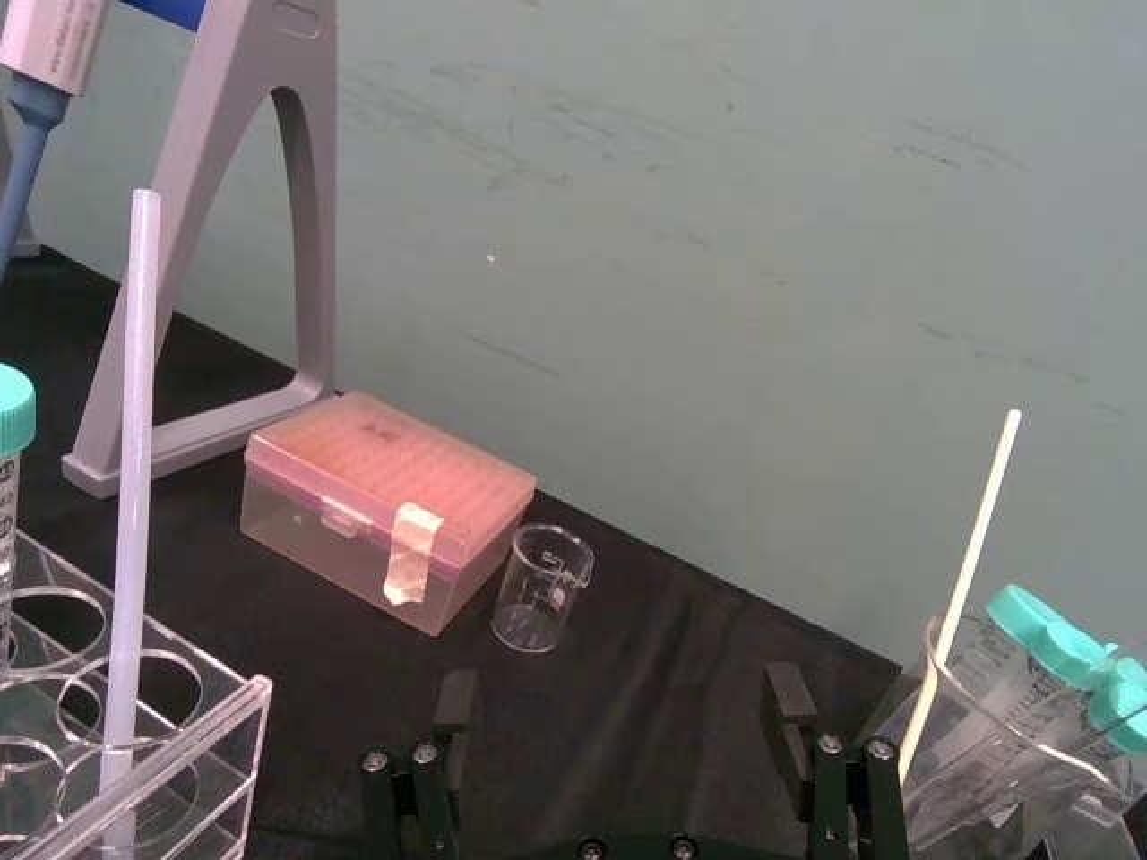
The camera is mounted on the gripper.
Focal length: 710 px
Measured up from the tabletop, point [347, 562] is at 18 millimetres.
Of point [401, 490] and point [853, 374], point [853, 374] is higher.
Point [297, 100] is 189 millimetres above the tabletop.
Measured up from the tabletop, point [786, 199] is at 208 millimetres.
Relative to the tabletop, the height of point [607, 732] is 0 millimetres.
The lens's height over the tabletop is 235 millimetres.
